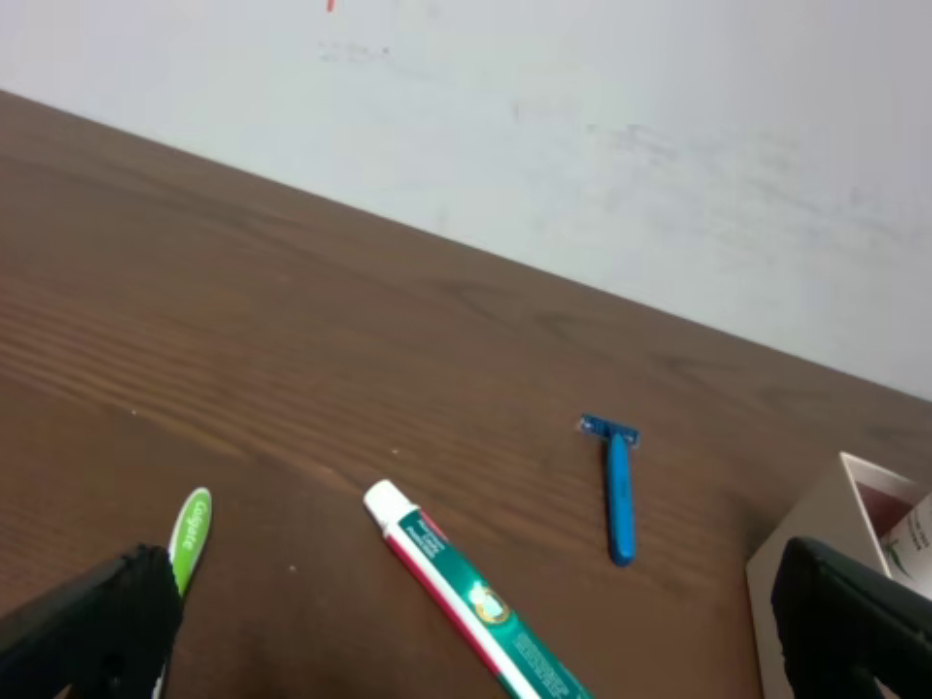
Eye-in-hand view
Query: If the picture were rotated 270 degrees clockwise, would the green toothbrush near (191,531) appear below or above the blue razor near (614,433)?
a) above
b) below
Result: b
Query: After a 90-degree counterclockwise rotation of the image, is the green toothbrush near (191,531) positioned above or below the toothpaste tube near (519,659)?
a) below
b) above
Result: a
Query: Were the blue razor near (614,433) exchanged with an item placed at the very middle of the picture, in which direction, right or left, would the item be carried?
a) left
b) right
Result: b
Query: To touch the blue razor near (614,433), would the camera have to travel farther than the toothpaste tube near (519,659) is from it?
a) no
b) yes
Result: b
